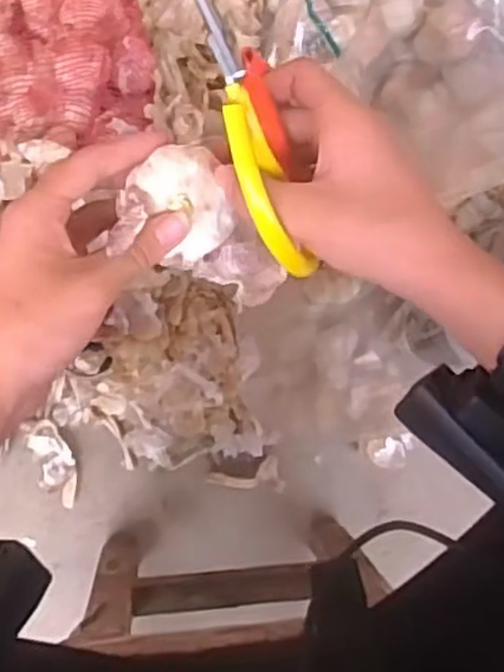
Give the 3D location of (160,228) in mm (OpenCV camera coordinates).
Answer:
(-44, -52, 354)

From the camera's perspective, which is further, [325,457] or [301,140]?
[325,457]

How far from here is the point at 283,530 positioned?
814 millimetres

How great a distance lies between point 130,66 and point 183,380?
313 millimetres

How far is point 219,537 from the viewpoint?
31.73 inches

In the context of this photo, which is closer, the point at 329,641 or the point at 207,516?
the point at 329,641

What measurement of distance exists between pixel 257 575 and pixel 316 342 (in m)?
0.232

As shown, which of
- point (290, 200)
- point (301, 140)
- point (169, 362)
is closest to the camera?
point (290, 200)

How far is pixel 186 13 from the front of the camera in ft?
2.315

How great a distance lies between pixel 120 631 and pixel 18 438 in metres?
0.247

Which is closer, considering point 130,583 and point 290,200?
point 290,200

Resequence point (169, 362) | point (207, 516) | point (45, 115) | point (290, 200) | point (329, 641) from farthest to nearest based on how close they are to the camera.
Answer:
point (207, 516)
point (169, 362)
point (45, 115)
point (329, 641)
point (290, 200)

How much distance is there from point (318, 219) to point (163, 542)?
1.799 feet

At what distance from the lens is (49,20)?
65.4 cm

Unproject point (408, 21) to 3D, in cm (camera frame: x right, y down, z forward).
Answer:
(14.4, -28.6, 65.4)

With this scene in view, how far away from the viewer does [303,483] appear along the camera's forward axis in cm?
81.5

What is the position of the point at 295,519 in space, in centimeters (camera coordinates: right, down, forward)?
(4.3, 18.5, 81.6)

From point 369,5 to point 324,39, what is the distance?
60mm

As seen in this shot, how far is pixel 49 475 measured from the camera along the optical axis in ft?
2.544

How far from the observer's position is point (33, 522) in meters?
0.792

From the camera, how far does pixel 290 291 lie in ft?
2.469

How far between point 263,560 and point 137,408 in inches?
7.91

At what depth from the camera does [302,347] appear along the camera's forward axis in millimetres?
781
